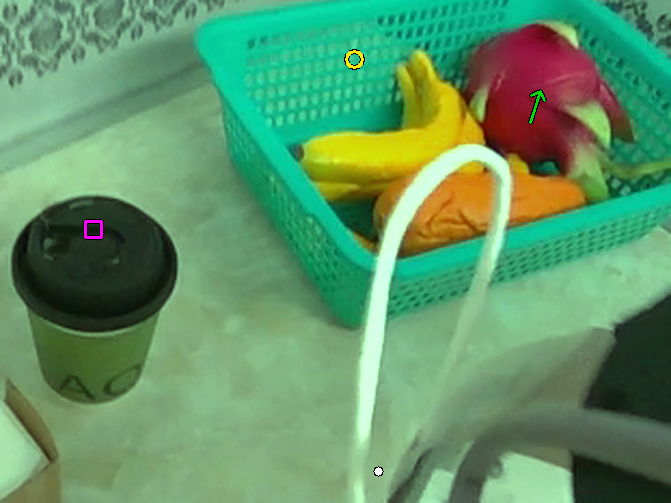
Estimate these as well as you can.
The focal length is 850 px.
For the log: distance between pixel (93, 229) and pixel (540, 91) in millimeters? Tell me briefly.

roughly 386 millimetres

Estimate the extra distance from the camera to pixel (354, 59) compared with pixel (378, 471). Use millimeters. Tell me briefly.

Approximately 191 millimetres.

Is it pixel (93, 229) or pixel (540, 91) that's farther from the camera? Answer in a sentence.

Pixel (540, 91), it's more distant.

